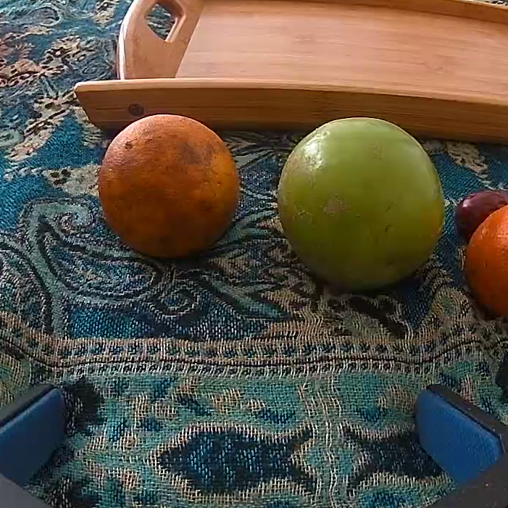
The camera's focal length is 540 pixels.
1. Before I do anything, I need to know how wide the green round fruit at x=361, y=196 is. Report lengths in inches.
2.2 inches
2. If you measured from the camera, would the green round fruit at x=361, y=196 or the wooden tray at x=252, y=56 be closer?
the green round fruit
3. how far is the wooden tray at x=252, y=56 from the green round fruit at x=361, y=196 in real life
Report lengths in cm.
20.4 centimeters
